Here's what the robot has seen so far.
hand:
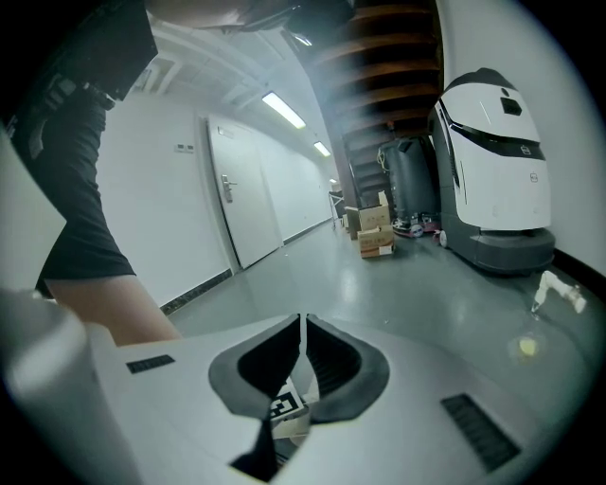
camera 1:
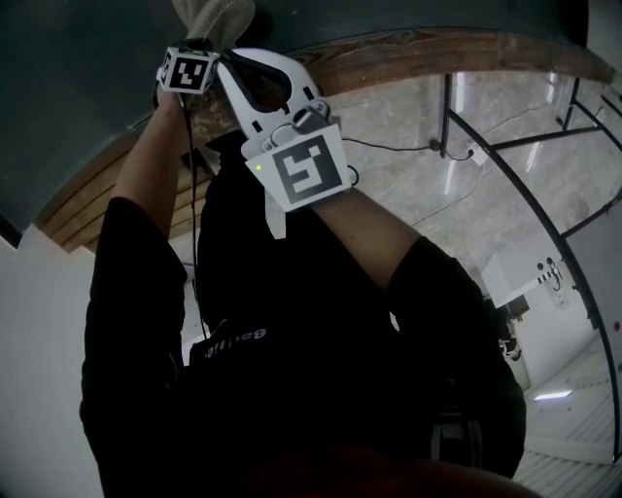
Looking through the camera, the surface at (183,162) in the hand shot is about 42.7 inches away.
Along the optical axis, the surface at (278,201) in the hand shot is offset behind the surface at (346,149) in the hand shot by 35.7 inches.
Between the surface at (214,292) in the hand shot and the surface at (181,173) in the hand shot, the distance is 47.5 inches.
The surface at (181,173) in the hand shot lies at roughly 42.5 inches from the camera.
